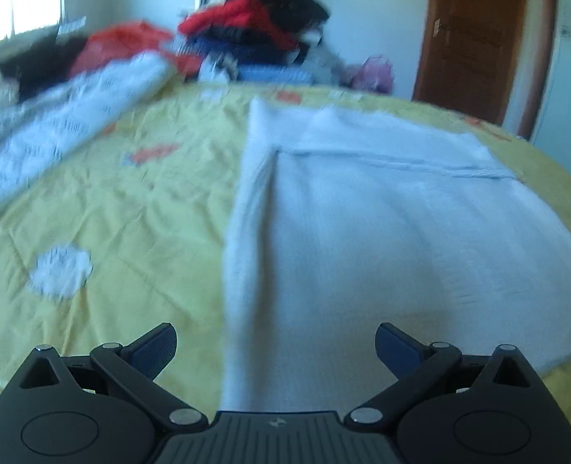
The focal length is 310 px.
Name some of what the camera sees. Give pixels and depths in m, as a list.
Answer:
- white printed quilt (46,118): 0.371 m
- yellow bedspread (124,233): 0.257 m
- white ribbed knit sweater (396,233): 0.274 m
- brown door (475,43): 1.791 m

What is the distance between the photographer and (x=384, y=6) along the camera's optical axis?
179.4 cm

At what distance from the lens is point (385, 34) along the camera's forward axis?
1.93 meters

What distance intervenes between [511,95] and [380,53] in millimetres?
1234

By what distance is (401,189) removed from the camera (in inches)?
13.62

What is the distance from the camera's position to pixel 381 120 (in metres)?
0.56

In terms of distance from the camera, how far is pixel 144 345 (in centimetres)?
10.0

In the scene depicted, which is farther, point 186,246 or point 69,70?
point 69,70

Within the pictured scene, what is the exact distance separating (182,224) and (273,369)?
16.1 centimetres

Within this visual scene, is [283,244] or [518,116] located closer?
[283,244]

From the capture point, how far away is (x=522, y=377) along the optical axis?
6.3 cm

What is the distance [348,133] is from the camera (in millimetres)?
430

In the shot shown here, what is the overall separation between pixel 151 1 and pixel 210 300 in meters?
2.79

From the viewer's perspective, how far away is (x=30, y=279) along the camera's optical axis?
199 mm

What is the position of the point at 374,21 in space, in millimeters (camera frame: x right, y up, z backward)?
(686, 1615, -1883)

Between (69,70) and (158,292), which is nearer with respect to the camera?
(158,292)

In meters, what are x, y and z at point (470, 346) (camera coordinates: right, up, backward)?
(0.135, -0.080, -0.183)

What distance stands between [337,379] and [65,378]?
0.476ft
